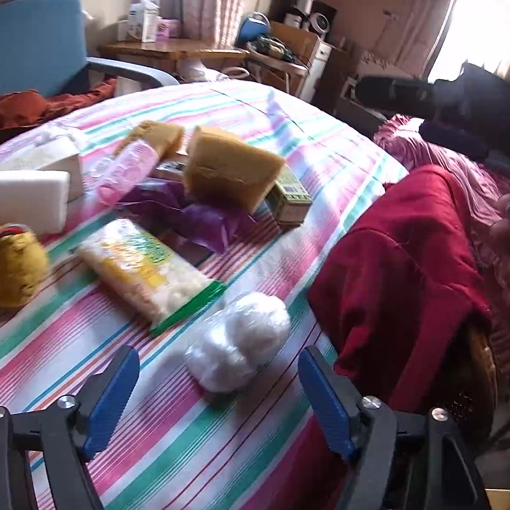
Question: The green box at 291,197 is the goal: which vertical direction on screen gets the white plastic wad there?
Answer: up

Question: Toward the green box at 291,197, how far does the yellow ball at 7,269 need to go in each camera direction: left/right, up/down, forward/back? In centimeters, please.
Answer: 21.4 centimeters to the right, 7.3 centimeters up and 10.4 centimeters forward

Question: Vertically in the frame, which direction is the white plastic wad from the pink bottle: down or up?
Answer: down

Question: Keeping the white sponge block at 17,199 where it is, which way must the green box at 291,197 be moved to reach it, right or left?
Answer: left

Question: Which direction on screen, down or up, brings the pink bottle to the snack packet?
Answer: down

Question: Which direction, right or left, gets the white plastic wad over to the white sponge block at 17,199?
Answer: left

